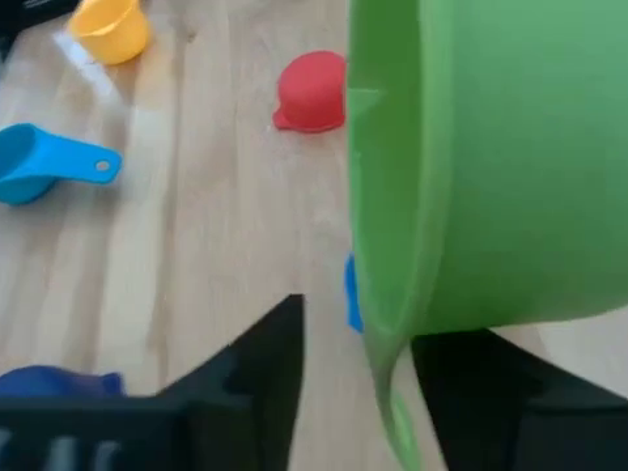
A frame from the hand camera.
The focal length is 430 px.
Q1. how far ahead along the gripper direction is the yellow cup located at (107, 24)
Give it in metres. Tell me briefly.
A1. Estimated 0.361 m.

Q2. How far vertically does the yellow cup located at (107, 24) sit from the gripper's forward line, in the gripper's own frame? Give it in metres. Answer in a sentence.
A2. Shift 0.108 m up to line up.

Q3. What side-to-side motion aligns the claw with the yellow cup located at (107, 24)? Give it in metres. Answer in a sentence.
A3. It comes to 0.213 m to the left.

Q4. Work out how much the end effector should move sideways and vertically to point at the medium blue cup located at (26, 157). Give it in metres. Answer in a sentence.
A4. The offset is 0.232 m to the left and 0.001 m up.

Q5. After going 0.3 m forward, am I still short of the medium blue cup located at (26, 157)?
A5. no

